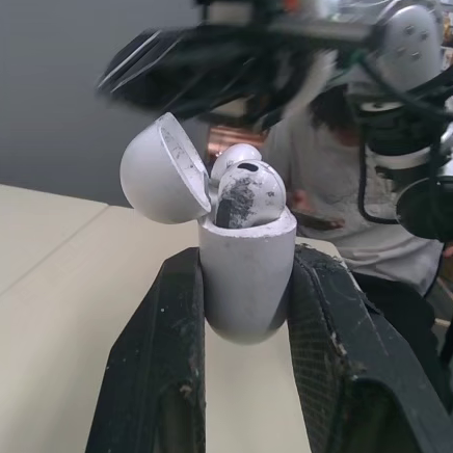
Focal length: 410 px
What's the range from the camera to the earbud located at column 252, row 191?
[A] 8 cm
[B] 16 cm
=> [A] 8 cm
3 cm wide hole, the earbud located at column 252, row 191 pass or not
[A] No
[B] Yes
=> [B] Yes
